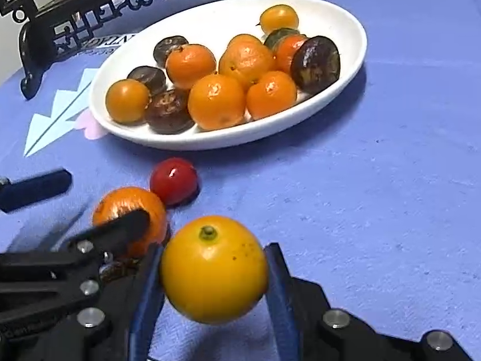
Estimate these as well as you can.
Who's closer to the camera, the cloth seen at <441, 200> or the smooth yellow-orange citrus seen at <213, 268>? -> smooth yellow-orange citrus
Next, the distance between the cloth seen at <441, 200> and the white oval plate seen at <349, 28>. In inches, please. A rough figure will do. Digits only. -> 7
